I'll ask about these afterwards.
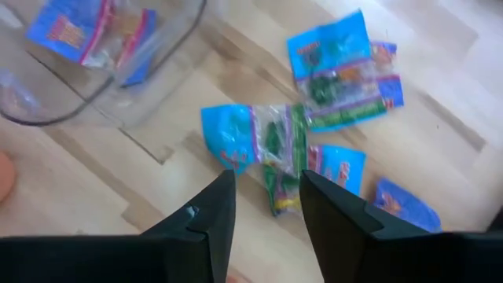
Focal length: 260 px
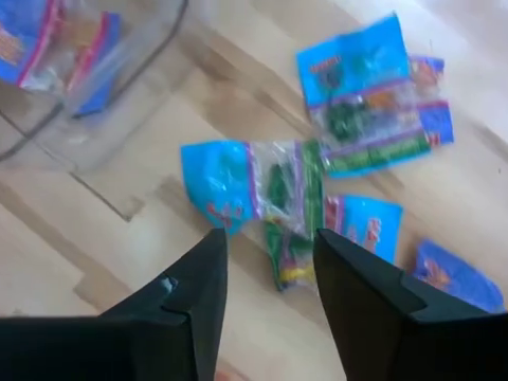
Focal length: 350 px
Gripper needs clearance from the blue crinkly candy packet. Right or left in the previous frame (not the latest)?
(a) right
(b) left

(b) left

